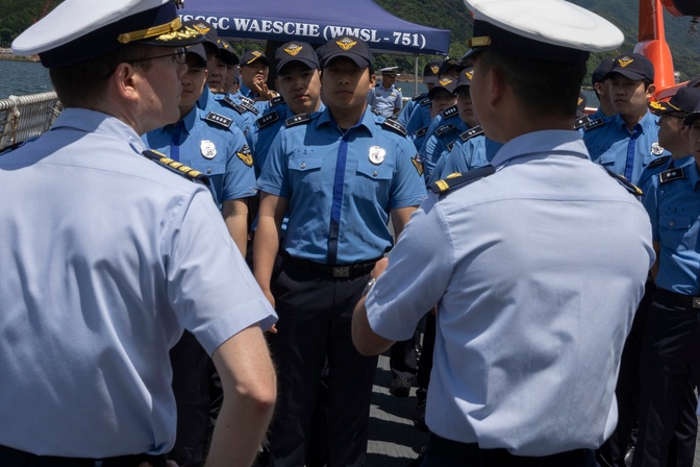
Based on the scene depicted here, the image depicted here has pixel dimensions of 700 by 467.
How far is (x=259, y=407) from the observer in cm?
182

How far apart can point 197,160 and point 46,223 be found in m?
3.02

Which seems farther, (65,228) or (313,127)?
(313,127)

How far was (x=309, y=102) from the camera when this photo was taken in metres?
6.07

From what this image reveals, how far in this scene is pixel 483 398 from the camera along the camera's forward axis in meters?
2.18

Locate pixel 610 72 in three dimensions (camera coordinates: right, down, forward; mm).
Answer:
(1648, -1017, 6356)

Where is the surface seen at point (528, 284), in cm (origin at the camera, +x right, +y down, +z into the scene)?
(38, 11, 213)

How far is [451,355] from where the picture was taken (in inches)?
87.6

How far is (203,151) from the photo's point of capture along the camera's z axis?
490 centimetres

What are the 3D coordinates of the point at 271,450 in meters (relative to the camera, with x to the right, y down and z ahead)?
(-0.36, 1.00, 4.70)

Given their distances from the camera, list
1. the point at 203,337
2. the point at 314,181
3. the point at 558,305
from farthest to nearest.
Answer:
the point at 314,181
the point at 558,305
the point at 203,337

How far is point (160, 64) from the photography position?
6.66ft

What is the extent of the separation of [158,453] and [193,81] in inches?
116

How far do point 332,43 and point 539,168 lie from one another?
2.91 meters

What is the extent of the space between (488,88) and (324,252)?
7.96 feet

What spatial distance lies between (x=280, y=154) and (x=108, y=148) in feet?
9.35

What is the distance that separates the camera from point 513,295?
2.13 meters

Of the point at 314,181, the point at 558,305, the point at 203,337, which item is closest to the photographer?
the point at 203,337

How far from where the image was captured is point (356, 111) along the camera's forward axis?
486 cm

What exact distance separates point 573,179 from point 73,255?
3.56ft

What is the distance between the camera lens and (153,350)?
195cm

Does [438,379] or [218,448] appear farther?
[438,379]

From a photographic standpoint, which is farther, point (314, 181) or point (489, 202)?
point (314, 181)
